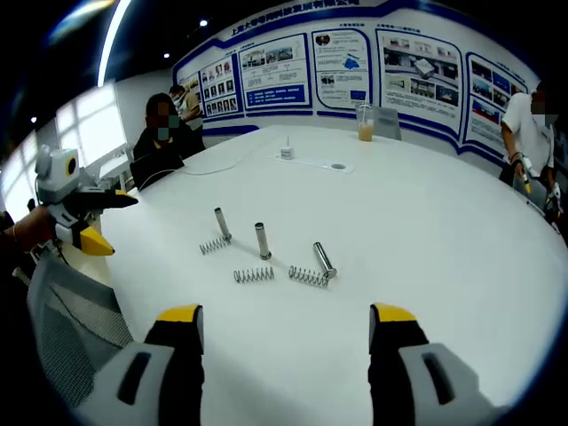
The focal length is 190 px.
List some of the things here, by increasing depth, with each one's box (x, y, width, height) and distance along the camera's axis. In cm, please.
- metal pin: [313, 242, 24, 37], 22.1 cm
- metal spring: [288, 266, 41, 22], 23.2 cm
- metal spring: [233, 266, 41, 17], 23.8 cm
- metal pin: [255, 223, 17, 37], 25.9 cm
- metal spring: [200, 237, 31, 18], 29.1 cm
- metal pin: [215, 208, 17, 33], 29.5 cm
- small white bottle: [280, 136, 14, 24], 55.8 cm
- plastic cup: [357, 103, 18, 39], 67.3 cm
- gray mesh chair: [374, 107, 28, 33], 137.1 cm

